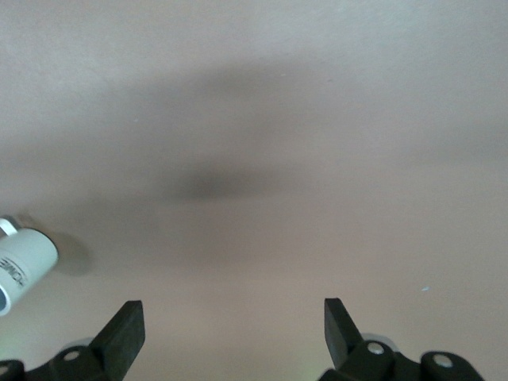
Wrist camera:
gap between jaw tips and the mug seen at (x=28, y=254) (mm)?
Around 424 millimetres.
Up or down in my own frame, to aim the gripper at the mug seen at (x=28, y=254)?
Down.
